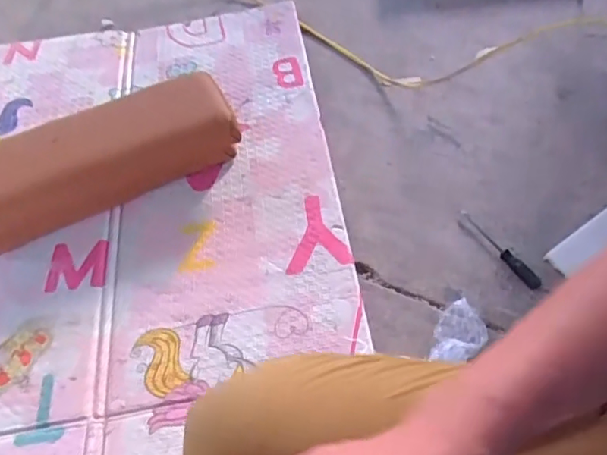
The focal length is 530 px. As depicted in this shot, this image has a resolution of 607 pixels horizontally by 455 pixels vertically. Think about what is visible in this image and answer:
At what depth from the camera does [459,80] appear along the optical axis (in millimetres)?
961

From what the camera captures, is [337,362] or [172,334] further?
[172,334]

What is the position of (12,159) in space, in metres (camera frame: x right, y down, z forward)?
(-0.441, -0.103, 0.835)

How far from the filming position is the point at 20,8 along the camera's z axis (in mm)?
1352

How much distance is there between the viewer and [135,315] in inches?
31.94

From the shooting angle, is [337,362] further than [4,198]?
No

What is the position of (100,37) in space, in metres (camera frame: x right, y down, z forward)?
(-0.441, -0.415, 1.186)

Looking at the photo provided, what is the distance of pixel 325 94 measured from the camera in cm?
105.0

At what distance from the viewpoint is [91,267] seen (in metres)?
0.862

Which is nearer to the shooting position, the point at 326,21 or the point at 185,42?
the point at 185,42

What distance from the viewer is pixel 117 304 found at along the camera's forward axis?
2.703ft

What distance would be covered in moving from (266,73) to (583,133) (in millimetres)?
617

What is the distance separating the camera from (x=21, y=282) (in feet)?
2.840

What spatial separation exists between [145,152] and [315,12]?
636 mm

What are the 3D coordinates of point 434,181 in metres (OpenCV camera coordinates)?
(0.228, -0.080, 0.905)

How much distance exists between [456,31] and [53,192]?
84.1 centimetres

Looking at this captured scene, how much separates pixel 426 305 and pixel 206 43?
747 millimetres

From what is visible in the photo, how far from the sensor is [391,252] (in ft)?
2.732

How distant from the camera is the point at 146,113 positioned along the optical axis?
2.831 ft

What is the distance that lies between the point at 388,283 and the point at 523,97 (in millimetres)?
466

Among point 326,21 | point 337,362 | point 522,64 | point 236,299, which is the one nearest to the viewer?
point 337,362

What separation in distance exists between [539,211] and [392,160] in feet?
0.860

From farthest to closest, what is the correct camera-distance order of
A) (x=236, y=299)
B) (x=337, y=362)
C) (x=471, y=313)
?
(x=236, y=299) → (x=471, y=313) → (x=337, y=362)
